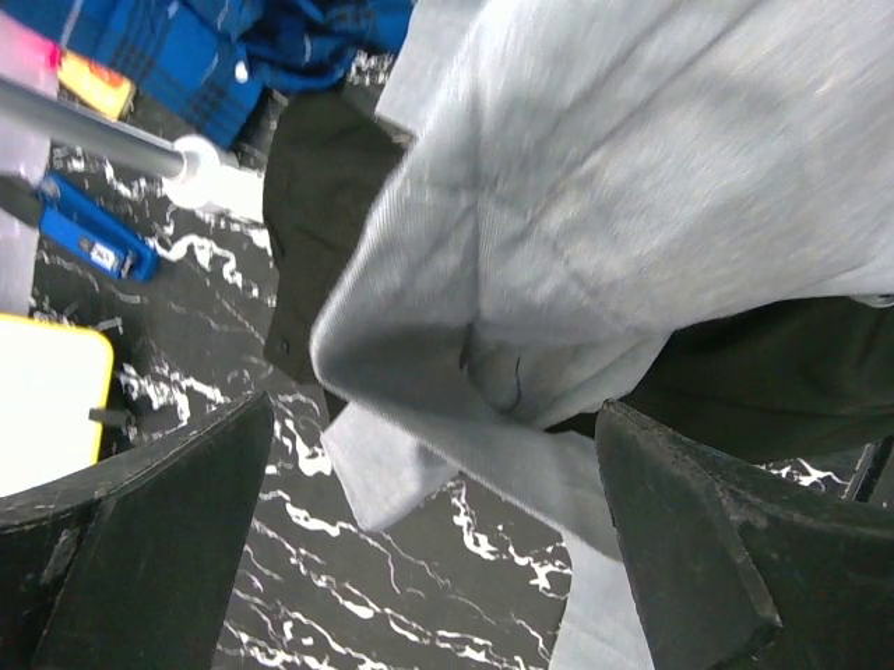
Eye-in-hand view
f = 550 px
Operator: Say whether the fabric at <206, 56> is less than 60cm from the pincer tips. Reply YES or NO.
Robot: YES.
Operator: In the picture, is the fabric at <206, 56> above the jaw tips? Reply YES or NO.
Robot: YES.
